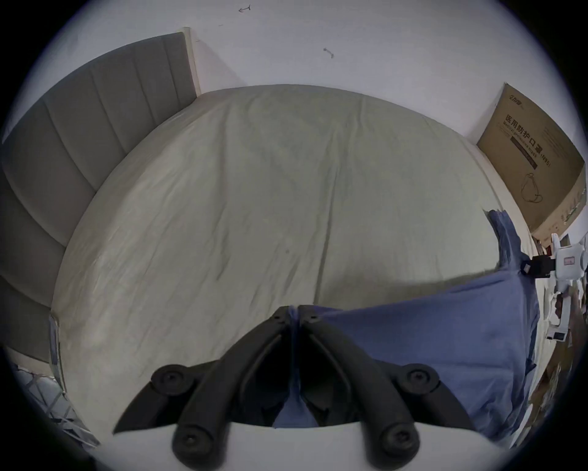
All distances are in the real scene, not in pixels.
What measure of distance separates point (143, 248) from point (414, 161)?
487mm

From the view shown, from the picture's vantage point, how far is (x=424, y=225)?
0.199 m

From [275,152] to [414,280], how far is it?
26.9 centimetres

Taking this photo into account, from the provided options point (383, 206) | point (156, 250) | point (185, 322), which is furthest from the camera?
point (383, 206)

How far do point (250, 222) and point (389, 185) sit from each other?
21.0cm

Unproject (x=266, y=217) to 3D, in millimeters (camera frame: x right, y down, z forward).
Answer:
(-32, -22, 198)

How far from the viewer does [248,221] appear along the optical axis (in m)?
0.194

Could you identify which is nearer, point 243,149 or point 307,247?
point 307,247

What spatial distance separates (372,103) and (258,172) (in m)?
0.556

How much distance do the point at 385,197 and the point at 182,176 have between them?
31.5 cm

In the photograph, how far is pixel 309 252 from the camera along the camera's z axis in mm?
178

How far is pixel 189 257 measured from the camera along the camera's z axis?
6.73 inches

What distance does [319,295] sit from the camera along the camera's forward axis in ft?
0.513

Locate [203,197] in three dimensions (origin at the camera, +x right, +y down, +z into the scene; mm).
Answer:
(-123, -52, 213)

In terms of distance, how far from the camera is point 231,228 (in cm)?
19.0

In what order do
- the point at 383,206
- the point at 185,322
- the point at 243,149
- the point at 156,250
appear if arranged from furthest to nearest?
the point at 243,149, the point at 383,206, the point at 156,250, the point at 185,322

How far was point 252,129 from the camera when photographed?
12.15 inches

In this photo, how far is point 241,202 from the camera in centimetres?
20.9

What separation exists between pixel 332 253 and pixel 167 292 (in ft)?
0.603

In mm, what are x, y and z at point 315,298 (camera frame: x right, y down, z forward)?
(19, 58, 154)

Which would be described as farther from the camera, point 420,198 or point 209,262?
point 420,198

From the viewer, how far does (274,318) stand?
0.093 metres
